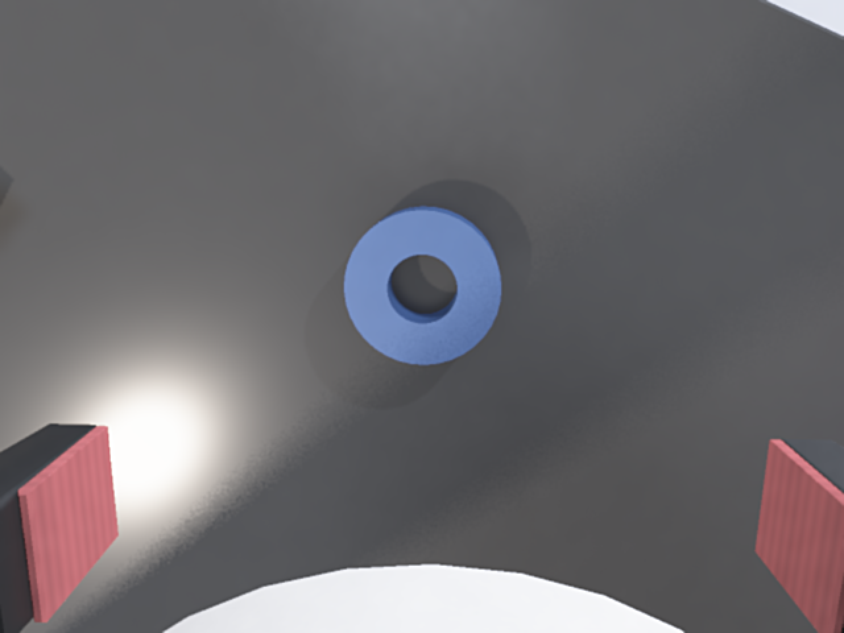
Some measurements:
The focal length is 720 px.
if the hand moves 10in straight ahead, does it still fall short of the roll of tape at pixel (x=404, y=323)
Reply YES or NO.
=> NO
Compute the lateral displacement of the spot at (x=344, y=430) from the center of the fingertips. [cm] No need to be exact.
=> Best guess: 5cm left.
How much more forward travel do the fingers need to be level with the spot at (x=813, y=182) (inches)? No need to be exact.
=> That'd be 9in.
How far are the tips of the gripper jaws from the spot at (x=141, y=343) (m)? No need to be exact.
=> Distance is 0.28m.
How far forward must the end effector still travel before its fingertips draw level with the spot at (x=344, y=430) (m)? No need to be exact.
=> Something like 0.23m.
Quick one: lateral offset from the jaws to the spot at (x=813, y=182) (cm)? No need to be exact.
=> Maybe 17cm right.
